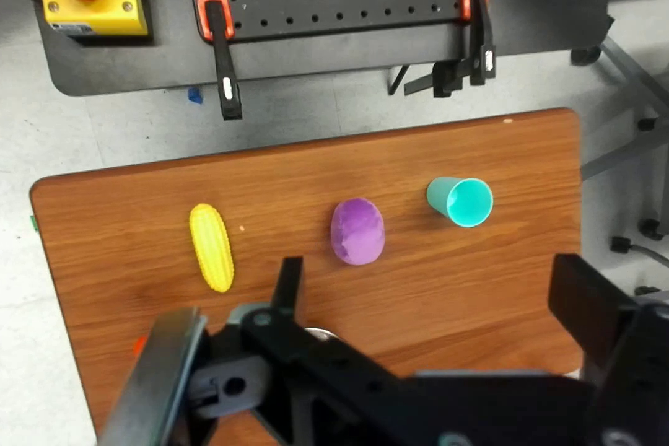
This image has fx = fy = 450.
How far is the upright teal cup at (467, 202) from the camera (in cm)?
50.5
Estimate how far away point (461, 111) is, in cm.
127.5
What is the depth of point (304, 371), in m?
0.09
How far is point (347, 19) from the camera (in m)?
0.47
